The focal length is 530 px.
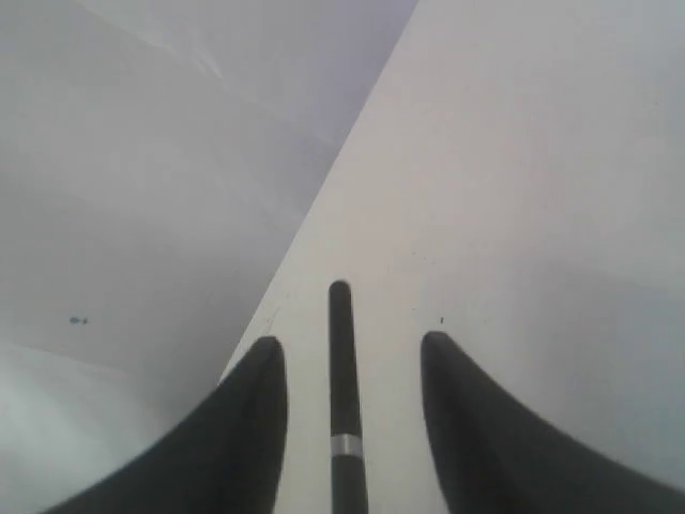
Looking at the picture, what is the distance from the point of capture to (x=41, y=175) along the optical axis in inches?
15.05

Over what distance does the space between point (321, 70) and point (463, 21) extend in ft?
0.538

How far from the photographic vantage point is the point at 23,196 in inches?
14.98

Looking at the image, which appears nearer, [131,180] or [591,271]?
[591,271]

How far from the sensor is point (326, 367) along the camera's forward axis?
261 mm

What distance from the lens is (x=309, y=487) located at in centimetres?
22.8

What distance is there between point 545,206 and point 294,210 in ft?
0.972

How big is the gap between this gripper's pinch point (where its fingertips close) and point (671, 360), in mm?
78

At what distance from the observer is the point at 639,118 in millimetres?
168

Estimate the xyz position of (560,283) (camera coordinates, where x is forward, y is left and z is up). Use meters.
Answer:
(0.165, -0.068, -0.015)

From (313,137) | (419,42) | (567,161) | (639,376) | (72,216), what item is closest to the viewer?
(639,376)

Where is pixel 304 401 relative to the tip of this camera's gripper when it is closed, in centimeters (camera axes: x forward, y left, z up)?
(14.5, 2.0, -5.0)

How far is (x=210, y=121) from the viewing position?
1.375 feet

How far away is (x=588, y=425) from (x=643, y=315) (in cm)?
3.2

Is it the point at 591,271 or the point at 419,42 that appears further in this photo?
the point at 419,42

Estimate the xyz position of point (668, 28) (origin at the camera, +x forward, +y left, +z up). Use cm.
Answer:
(17.5, -10.8, 6.8)

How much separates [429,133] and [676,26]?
0.410 ft

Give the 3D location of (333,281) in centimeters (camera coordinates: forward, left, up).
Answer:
(29.6, 0.4, -2.6)

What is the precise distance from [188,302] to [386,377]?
10.35 inches

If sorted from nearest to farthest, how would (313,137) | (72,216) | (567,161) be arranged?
(567,161) < (72,216) < (313,137)

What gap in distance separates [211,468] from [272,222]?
388 millimetres

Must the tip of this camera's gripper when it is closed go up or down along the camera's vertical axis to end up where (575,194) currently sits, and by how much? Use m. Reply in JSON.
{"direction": "up", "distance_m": 0.047}

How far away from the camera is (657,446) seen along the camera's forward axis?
121 millimetres

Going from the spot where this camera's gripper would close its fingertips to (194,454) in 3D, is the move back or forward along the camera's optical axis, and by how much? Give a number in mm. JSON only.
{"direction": "back", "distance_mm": 46}

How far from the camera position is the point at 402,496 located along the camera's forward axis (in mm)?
180

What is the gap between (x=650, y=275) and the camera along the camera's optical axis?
0.464ft

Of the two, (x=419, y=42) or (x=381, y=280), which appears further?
(x=419, y=42)
